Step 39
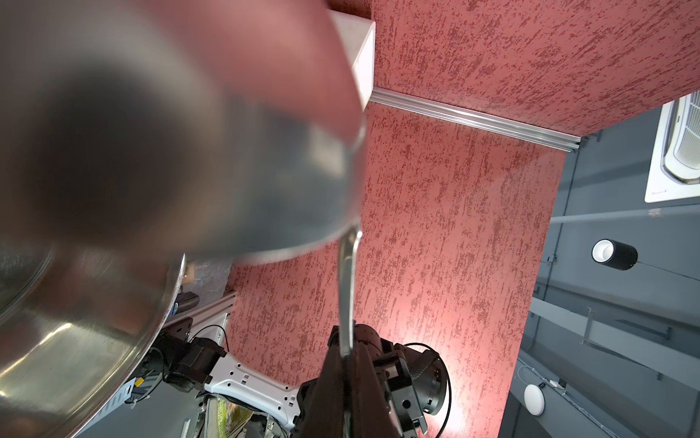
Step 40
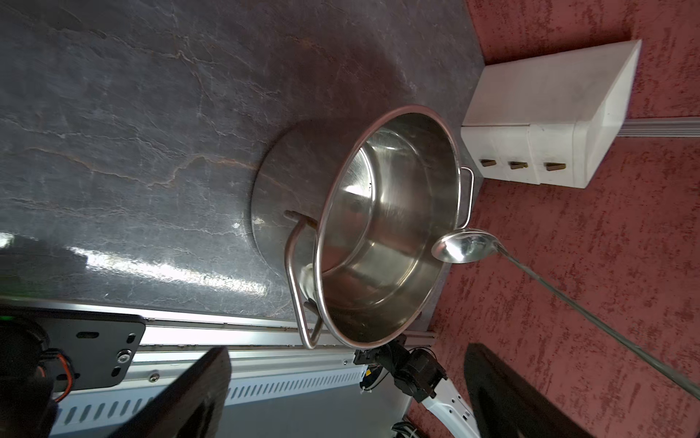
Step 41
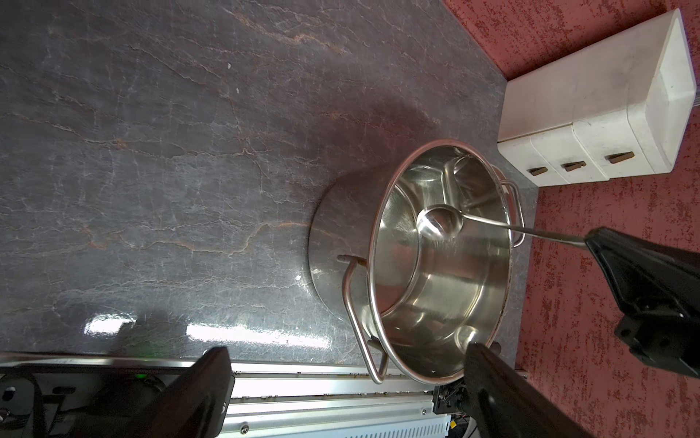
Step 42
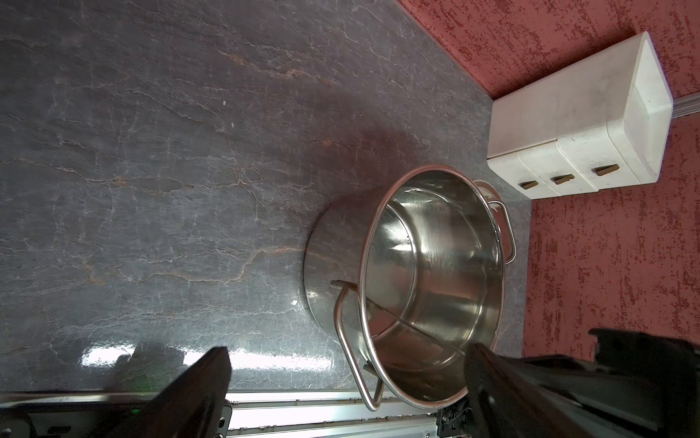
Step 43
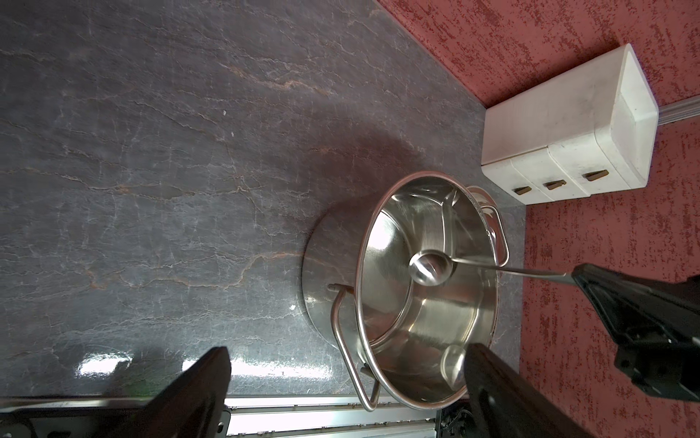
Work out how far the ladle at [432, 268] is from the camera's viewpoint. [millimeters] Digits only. 444
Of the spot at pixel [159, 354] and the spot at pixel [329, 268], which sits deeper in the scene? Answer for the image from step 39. spot at pixel [329, 268]
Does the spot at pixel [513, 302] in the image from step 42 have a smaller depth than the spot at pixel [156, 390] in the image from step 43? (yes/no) no
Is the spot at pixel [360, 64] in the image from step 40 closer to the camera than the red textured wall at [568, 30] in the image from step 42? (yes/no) yes
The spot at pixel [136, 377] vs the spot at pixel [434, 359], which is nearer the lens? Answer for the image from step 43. spot at pixel [136, 377]
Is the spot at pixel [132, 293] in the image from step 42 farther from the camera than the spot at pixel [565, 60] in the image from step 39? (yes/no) no
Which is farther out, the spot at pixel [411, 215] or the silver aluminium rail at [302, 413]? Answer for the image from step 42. spot at pixel [411, 215]
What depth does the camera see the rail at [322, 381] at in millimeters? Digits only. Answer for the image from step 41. 383
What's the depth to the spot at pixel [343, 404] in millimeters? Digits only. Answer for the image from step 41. 402
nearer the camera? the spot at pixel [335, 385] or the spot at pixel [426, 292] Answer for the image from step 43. spot at pixel [335, 385]
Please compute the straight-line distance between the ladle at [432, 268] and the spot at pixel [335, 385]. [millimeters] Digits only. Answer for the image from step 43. 246
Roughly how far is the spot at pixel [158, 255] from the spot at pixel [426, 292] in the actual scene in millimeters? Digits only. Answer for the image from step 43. 428
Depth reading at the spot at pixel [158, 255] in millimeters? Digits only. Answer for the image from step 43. 292
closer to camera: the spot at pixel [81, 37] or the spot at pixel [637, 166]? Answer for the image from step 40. spot at pixel [81, 37]
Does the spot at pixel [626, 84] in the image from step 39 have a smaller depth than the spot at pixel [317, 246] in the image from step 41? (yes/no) no
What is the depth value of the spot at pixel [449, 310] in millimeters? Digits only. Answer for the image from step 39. 779
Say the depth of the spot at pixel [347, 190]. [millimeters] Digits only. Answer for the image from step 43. 441
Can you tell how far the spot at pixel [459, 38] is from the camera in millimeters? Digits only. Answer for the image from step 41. 561
